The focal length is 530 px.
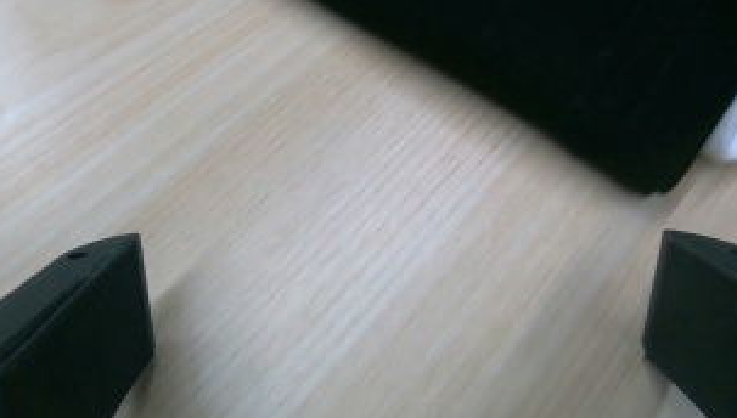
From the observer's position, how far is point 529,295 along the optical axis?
0.11m

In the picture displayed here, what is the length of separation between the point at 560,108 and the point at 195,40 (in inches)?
3.65

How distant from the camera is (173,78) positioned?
130mm

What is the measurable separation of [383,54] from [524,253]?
6.1cm

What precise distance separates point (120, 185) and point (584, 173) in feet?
0.34

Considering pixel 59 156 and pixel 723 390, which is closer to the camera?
pixel 723 390

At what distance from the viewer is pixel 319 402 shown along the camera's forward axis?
9.6 centimetres

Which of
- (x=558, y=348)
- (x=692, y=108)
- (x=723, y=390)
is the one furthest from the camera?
(x=692, y=108)

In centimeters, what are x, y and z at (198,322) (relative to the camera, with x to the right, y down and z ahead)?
(-3.3, 2.2, 10.2)

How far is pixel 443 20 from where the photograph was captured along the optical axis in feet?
0.45

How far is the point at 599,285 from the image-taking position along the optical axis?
109 millimetres

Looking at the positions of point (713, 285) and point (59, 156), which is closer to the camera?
point (713, 285)

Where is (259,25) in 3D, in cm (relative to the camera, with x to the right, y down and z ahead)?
(-2.9, -4.8, 13.9)

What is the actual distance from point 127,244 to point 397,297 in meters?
0.05

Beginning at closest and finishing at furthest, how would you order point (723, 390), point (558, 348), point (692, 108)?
point (723, 390), point (558, 348), point (692, 108)

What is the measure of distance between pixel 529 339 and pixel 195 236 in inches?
2.78

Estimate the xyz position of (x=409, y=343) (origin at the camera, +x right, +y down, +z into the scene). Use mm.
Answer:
(8, 26, 102)

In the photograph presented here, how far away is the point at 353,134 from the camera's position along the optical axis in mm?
123

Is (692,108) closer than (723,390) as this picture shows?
No

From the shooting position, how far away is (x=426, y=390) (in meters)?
0.10

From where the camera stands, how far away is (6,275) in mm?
105

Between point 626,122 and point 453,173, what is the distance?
42 mm

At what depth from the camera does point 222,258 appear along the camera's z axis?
0.356 ft
